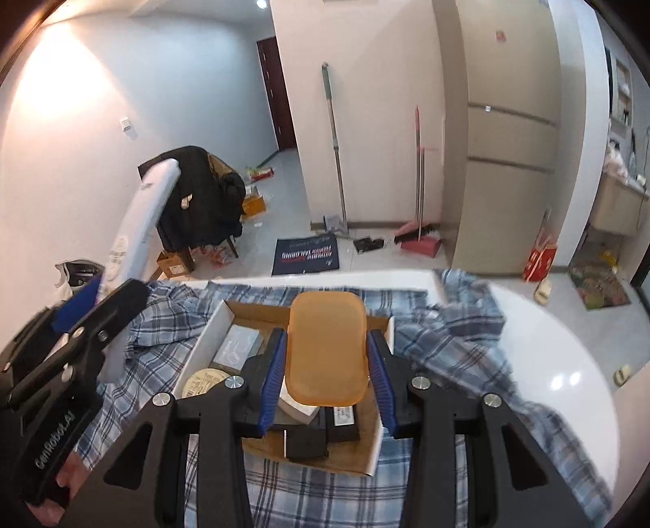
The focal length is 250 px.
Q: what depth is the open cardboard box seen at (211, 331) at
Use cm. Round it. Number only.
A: 32
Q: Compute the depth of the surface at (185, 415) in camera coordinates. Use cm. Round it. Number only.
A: 6
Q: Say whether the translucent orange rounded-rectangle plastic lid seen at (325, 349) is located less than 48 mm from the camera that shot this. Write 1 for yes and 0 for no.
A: 0
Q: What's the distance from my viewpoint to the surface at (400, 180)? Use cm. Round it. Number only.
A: 150
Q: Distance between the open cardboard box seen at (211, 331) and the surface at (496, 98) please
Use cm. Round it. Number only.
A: 124
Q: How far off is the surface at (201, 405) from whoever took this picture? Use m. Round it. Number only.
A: 0.07
